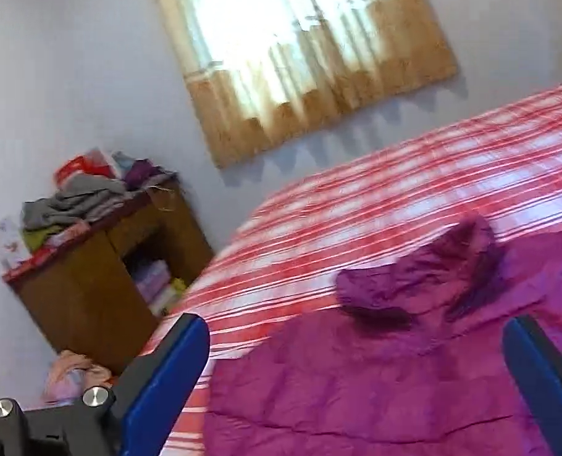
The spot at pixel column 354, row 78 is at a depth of 1875 mm.
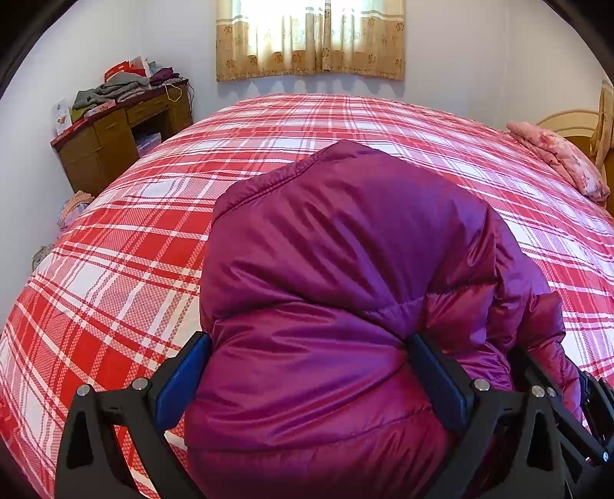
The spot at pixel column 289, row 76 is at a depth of 1424 mm.
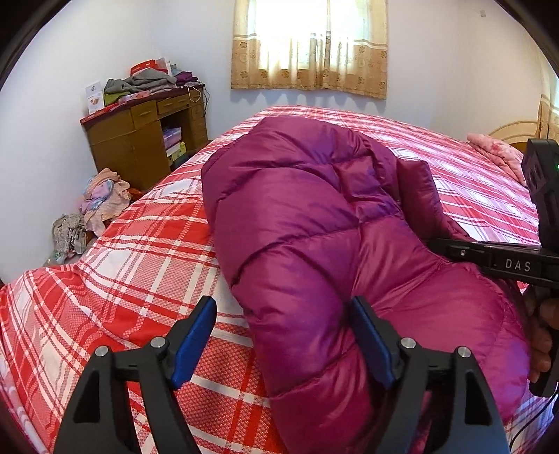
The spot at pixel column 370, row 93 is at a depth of 1529 mm.
